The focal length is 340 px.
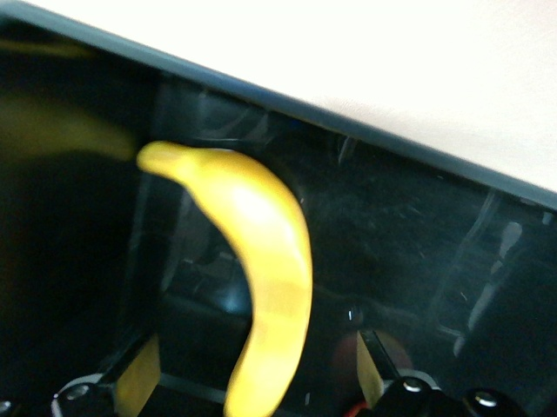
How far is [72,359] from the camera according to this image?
19.1 centimetres

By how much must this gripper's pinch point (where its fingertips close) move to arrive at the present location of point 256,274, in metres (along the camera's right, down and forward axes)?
(-0.003, -0.029, 0.013)

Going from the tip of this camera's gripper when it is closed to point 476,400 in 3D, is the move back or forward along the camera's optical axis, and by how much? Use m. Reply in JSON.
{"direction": "back", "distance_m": 0.069}

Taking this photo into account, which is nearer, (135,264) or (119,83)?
(119,83)

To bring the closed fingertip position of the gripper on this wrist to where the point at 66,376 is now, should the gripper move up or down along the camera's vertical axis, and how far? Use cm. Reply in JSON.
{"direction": "down", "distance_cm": 3.2}

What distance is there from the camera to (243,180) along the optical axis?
165mm

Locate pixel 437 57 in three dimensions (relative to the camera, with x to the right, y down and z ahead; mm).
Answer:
(76, -76, 163)

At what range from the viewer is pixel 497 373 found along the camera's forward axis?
235 millimetres

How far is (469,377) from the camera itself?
0.238m

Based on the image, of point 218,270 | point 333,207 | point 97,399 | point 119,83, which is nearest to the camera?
point 97,399

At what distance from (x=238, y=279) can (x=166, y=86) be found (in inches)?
4.84

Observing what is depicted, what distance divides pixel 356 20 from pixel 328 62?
0.073ft

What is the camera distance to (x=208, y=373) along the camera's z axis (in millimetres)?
255

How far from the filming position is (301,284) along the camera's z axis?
177 mm

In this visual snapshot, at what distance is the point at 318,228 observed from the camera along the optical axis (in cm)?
20.2

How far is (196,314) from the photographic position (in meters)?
0.234

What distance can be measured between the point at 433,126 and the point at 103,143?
0.165m

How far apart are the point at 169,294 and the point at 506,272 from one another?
0.216 m

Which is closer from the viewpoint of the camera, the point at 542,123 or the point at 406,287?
the point at 542,123

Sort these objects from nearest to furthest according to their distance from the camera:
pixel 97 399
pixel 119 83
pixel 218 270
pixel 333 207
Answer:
pixel 97 399
pixel 119 83
pixel 333 207
pixel 218 270

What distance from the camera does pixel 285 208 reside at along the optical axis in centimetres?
17.0

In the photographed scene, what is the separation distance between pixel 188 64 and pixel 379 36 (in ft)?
0.329

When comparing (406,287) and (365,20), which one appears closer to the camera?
(365,20)

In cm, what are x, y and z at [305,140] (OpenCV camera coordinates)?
(1.3, -3.9, 18.3)

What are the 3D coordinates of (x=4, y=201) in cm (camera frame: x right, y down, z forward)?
(-9.7, -0.4, 11.7)

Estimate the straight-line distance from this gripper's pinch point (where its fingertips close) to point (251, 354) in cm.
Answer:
4.1

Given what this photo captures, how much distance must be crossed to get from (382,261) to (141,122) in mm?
161
